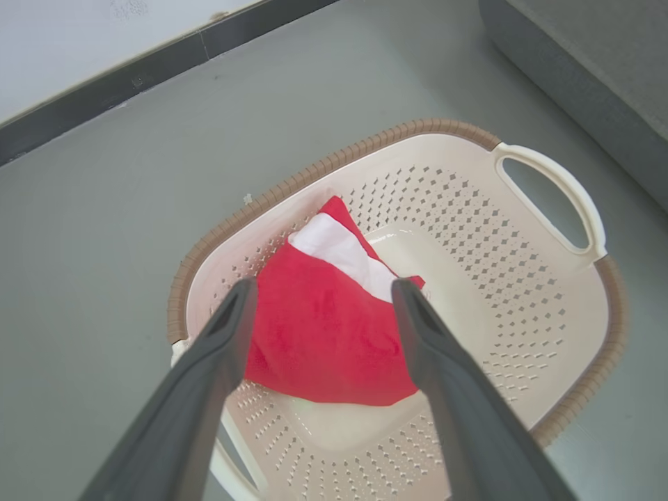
distance from camera to the surface at (x=344, y=396) ... 31.3 centimetres.
range the surface at (x=559, y=377) to the surface at (x=23, y=412) ... 48.6 centimetres.
the surface at (x=559, y=377)/the surface at (x=71, y=19) farther from lens ... The surface at (x=71, y=19).
viewer distance to the surface at (x=10, y=358) ... 35.0 centimetres.
the surface at (x=16, y=121) camera distance ... 39.7 centimetres.
the surface at (x=92, y=363) camera range ... 35.2 centimetres.
3D distance between the surface at (x=71, y=19) and the surface at (x=16, y=121) ... 14.6 centimetres.
the surface at (x=23, y=412) range from camera ... 33.3 centimetres.
